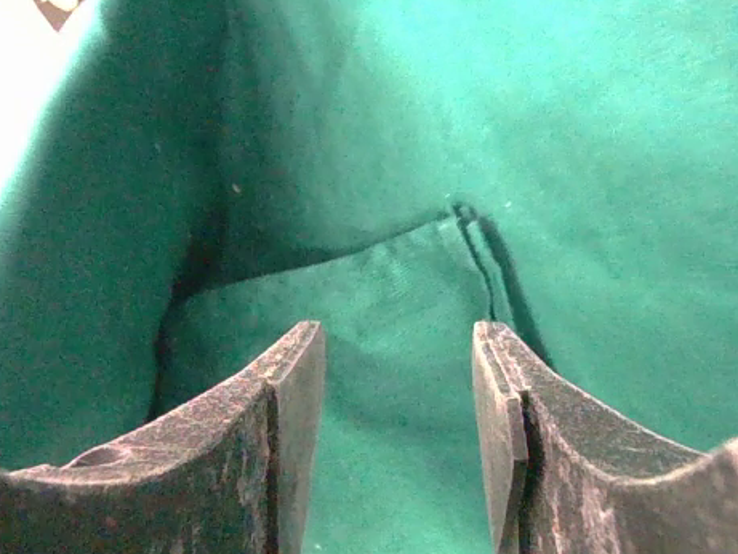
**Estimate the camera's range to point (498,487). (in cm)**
Approx. 10.3 cm

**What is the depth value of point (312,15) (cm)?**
Approx. 26.0 cm

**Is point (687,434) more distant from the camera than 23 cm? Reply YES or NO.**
NO

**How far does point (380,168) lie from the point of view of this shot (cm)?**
Approx. 24.9 cm

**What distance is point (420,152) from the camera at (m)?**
Approx. 0.232 m

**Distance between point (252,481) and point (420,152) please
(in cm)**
Approx. 16.9 cm

